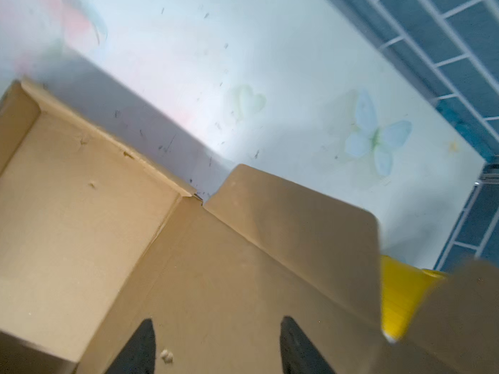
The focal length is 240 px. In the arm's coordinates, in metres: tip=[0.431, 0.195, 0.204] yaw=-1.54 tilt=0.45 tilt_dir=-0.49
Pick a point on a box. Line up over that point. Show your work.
Box: pixel (62, 243)
Spot straight below the gripper: (175, 232)
Offset right in the picture ≈ -0.113 m
Offset up in the picture ≈ -0.011 m
Picture right, in the arm's axes = (cos(yaw), sin(yaw)) = (cos(-1.54), sin(-1.54)) = (0.031, -1.000)
Picture up, in the arm's axes = (-sin(yaw), cos(yaw)) = (1.000, 0.031)
Move = offset right * picture right + offset up * picture up = -0.113 * (0.031, -1.000) + (-0.011) * (1.000, 0.031) = (-0.015, 0.113) m
New position = tip + move = (0.431, 0.195) + (-0.015, 0.113) = (0.416, 0.308) m
Distance to move = sqrt((-0.015)^2 + 0.113^2) = 0.114 m
Lined up already (within 0.02 m)? 0.114 >= 0.02, so no
